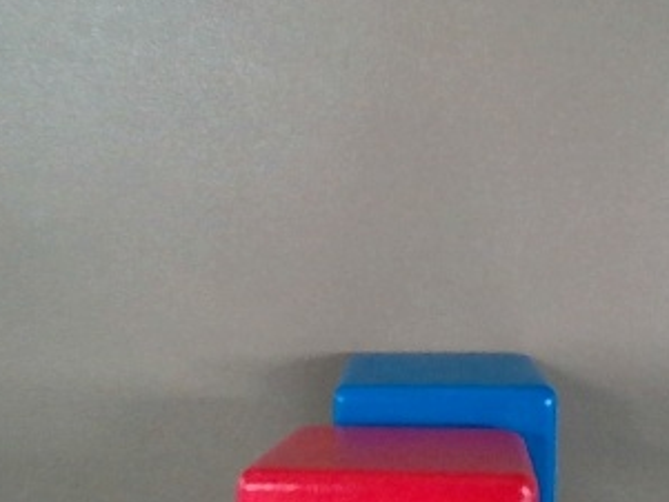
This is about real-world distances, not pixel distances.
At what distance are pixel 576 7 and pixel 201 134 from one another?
0.345 ft

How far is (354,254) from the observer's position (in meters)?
0.233

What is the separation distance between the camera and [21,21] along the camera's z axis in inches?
9.35

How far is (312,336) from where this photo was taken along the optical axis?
23.5 centimetres

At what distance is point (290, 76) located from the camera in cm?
23.2

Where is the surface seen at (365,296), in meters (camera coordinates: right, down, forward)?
(0.009, 0.012, 0.233)

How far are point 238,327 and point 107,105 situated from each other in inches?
2.67

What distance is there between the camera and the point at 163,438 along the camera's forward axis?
0.240 metres

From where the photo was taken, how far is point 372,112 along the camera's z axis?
0.756 feet

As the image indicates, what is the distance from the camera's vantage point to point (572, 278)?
228mm

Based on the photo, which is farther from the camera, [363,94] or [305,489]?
[363,94]

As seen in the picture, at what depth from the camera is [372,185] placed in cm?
23.1

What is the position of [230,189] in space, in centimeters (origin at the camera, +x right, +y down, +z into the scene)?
(-2.7, -1.6, 23.5)

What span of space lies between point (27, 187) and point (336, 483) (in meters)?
0.135

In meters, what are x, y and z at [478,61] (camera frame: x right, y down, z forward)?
(0.039, -0.051, 0.227)

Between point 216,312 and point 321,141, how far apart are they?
0.176 ft

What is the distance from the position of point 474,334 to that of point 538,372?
2.7cm

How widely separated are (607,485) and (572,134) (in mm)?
98

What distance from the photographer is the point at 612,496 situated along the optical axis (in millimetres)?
230

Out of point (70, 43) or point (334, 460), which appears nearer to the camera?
point (334, 460)
